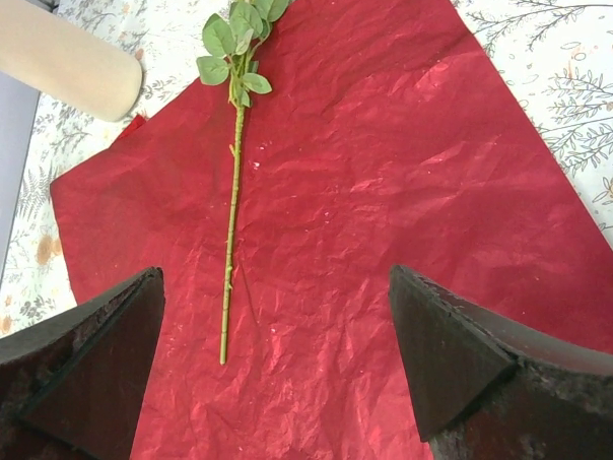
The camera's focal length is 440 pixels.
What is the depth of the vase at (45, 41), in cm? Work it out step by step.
True size ≈ 8.3 cm
Opposite edges: (25, 82), (57, 18)
Size in the image = sqrt((57 - 25)^2 + (82 - 18)^2) = 72 px
Depth = focal length * true size / size in the image = 440 * 8.3 / 72 = 50.7 cm
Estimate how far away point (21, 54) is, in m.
0.480
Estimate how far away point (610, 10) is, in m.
0.294
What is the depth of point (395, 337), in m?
0.331
